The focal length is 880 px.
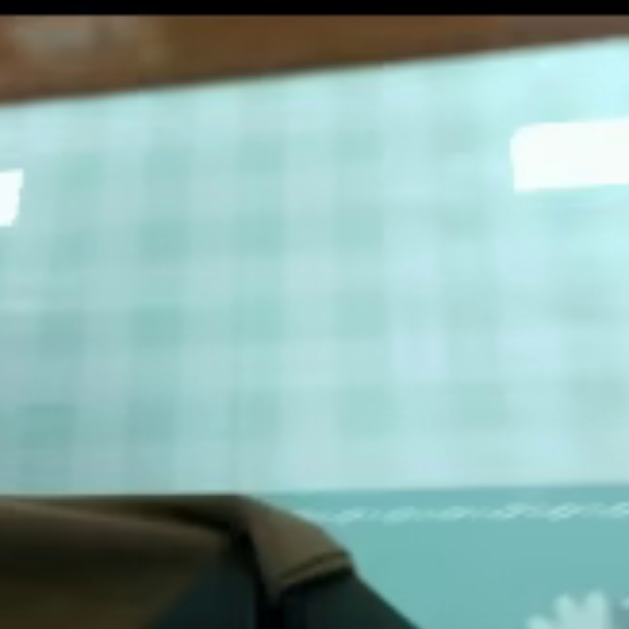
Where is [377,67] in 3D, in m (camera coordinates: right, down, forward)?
(0.052, -0.205, 0.755)

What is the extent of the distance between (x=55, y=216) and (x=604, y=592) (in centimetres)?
50.3

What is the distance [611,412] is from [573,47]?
1.036 ft

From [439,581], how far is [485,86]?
401 millimetres

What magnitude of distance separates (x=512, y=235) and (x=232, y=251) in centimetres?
21.1

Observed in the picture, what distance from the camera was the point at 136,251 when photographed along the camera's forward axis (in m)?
0.701

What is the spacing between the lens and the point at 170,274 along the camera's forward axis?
688 millimetres

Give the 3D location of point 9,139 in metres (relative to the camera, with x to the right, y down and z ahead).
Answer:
(-0.267, -0.153, 0.772)

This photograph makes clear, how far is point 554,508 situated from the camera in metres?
0.566

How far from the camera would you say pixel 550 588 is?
1.783ft

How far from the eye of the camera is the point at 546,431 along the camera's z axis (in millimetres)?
592

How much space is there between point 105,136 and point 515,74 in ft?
1.127

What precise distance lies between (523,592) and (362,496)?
11.9 centimetres

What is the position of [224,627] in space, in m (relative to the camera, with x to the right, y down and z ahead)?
(-0.014, 0.050, 0.138)

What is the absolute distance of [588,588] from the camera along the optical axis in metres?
0.541

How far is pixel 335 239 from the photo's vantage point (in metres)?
0.682

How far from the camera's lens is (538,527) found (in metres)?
0.561

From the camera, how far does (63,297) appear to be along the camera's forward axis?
2.273ft
